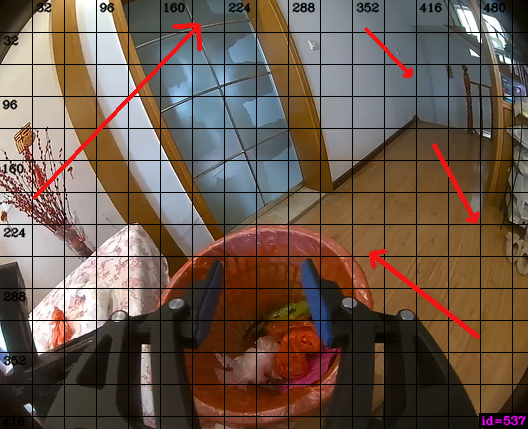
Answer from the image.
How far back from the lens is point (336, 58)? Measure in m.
1.230 metres
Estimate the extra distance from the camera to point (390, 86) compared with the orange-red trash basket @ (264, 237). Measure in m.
1.460 metres
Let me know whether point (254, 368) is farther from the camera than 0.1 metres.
Yes
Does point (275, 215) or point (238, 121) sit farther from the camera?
Point (275, 215)
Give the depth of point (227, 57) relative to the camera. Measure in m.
1.089 metres
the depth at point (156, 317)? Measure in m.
0.064 metres
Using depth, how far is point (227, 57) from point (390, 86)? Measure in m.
2.061 metres
